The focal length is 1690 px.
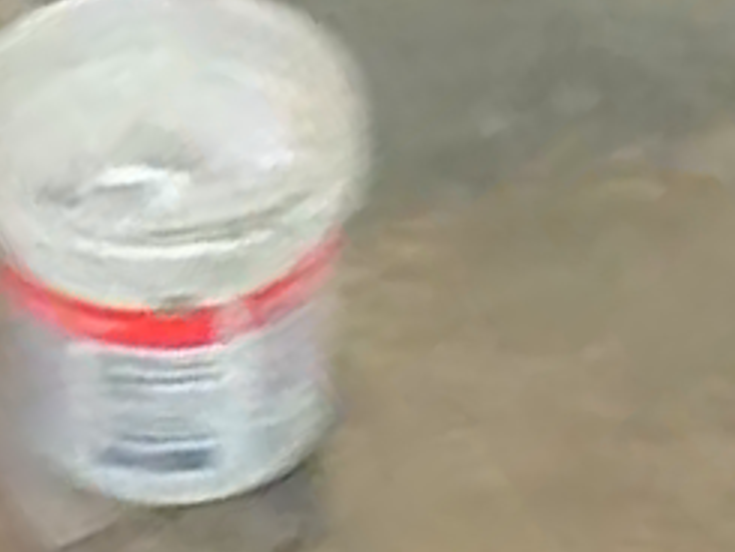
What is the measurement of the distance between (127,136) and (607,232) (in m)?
0.778

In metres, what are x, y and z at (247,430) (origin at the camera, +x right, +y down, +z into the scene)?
(-0.098, 0.126, 1.377)

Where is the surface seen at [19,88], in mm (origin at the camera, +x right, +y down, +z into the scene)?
(-278, -149, 1368)

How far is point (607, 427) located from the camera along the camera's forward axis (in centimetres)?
176.1

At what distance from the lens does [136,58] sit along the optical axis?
4.567 feet

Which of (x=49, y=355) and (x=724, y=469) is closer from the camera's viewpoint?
(x=49, y=355)

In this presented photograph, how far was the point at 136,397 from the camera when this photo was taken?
1318 mm

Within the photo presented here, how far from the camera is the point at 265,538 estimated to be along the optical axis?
1.619 meters

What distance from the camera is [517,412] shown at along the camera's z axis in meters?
1.751

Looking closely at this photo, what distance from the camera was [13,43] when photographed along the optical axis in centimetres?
136.9

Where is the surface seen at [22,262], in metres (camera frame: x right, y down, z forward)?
(-0.246, -0.009, 1.214)

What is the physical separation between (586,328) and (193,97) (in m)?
0.630

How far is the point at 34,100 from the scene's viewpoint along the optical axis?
54.37 inches

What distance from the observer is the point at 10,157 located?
140.1 centimetres

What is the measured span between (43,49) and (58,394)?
0.898 feet

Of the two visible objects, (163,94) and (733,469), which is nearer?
(163,94)

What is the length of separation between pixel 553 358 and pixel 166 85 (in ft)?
1.993

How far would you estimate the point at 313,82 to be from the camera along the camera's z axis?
1.448 metres

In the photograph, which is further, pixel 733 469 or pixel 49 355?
pixel 733 469

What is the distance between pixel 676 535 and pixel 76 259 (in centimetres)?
72.3

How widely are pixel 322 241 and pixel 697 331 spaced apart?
2.375ft
